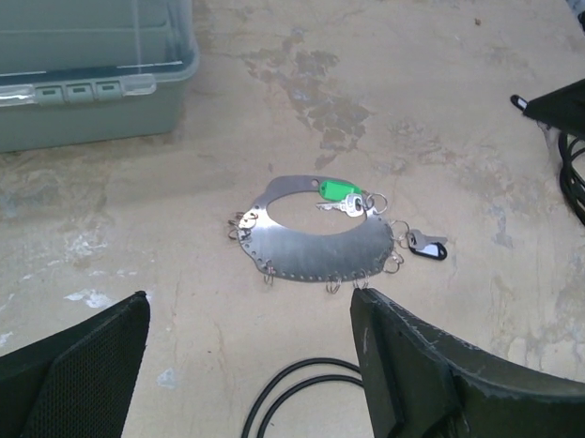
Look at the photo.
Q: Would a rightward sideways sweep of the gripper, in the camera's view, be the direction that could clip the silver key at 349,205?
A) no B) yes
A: B
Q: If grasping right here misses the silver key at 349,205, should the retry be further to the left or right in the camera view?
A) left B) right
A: B
